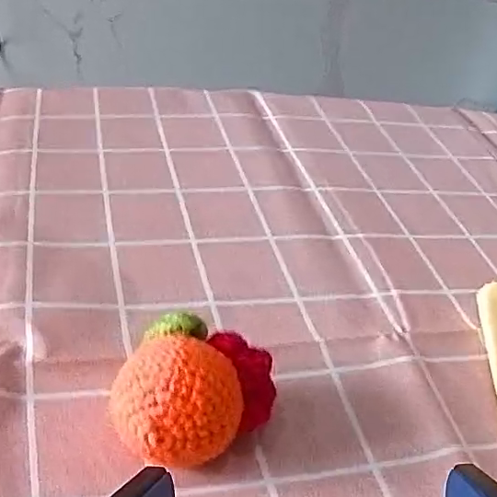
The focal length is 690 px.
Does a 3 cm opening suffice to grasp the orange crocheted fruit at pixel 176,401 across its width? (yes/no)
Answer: no
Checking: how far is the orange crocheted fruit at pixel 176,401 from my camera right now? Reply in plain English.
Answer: Measured from the camera, the orange crocheted fruit at pixel 176,401 is 0.202 m away.
